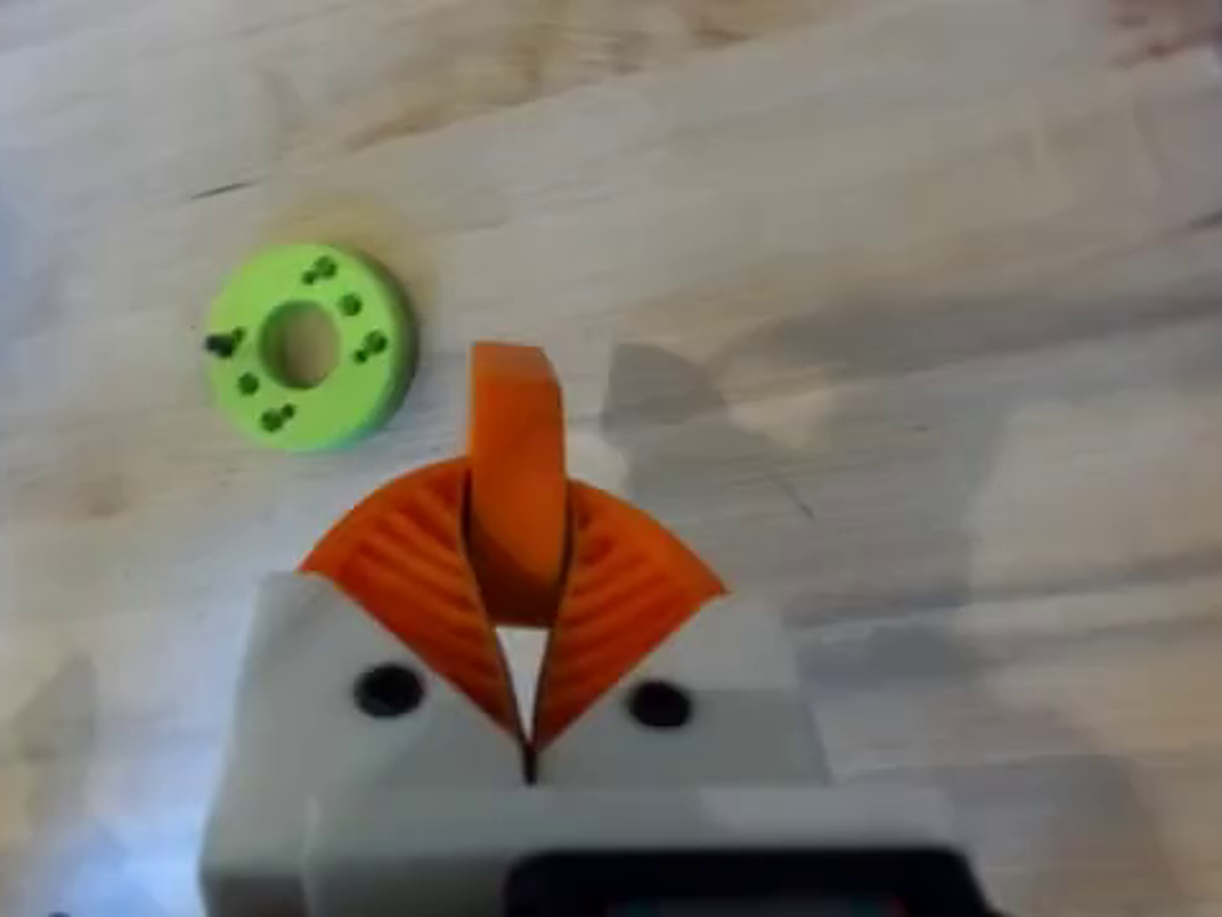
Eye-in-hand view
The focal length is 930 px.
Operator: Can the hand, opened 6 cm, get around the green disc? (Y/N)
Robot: N
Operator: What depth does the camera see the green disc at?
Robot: 38.9 cm
